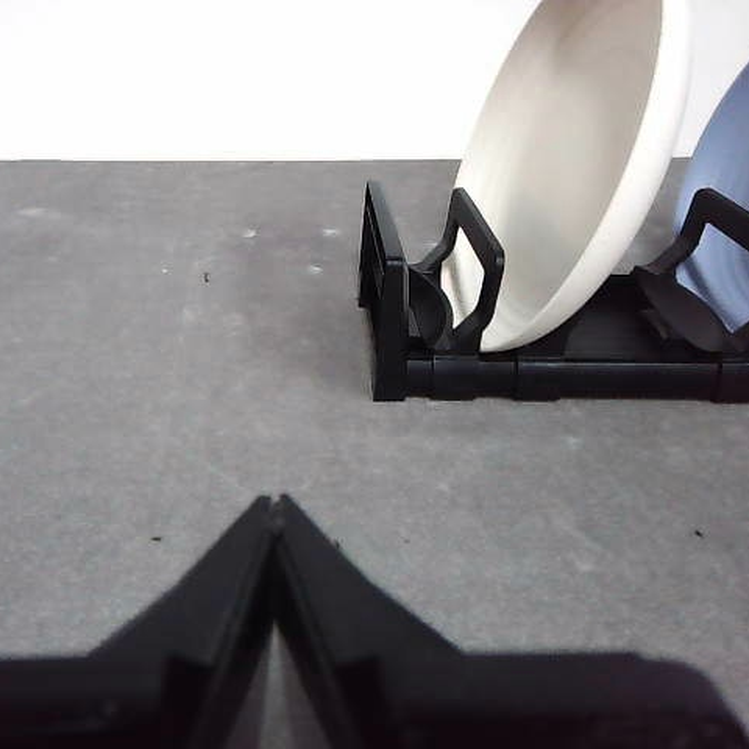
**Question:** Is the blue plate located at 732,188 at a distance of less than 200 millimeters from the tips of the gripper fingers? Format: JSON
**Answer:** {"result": false}

